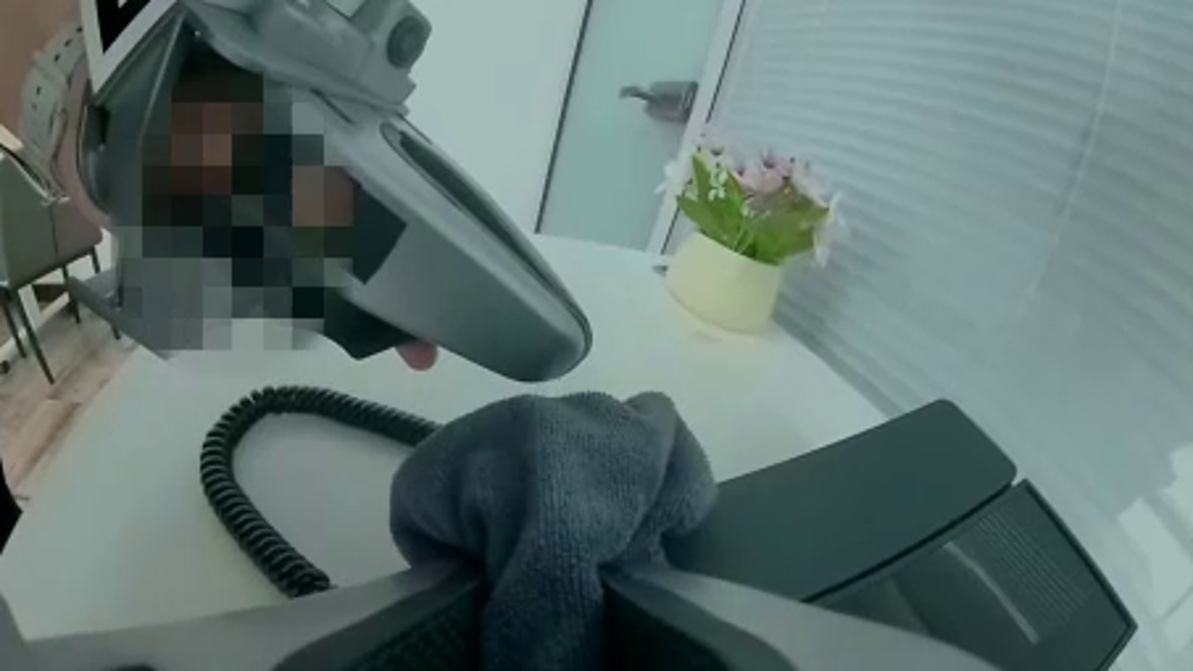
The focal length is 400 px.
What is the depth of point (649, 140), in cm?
78.8
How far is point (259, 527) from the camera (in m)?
0.114
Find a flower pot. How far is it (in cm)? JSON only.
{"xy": [728, 282], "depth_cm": 38.6}
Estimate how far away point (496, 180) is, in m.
1.496
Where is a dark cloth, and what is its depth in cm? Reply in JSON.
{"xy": [551, 469], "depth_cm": 9.6}
